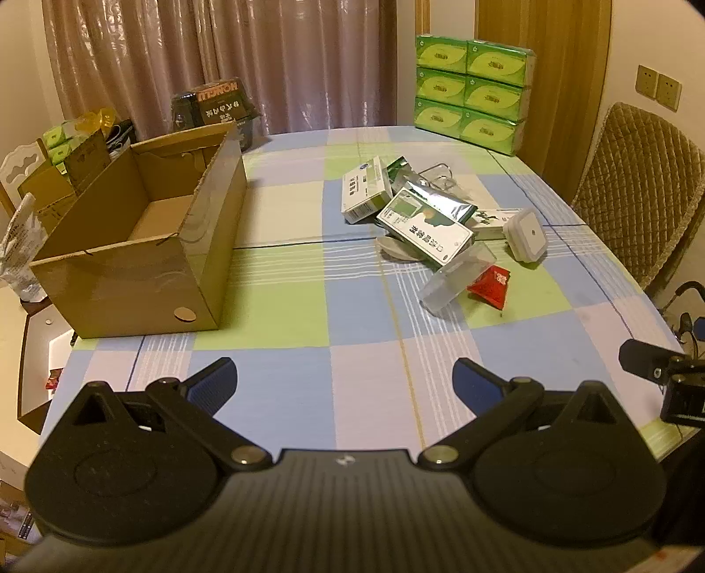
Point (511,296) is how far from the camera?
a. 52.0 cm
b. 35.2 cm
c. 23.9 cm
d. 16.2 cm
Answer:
b. 35.2 cm
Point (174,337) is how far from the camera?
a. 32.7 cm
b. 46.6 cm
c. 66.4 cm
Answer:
a. 32.7 cm
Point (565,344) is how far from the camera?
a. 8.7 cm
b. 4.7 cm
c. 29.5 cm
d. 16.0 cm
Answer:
c. 29.5 cm
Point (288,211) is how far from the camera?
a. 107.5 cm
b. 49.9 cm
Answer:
b. 49.9 cm
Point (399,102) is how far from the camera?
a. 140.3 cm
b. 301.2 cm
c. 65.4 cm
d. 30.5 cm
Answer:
a. 140.3 cm
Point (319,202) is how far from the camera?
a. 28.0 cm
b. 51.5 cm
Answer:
b. 51.5 cm
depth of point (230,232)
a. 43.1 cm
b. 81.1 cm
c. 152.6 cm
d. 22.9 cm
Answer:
a. 43.1 cm
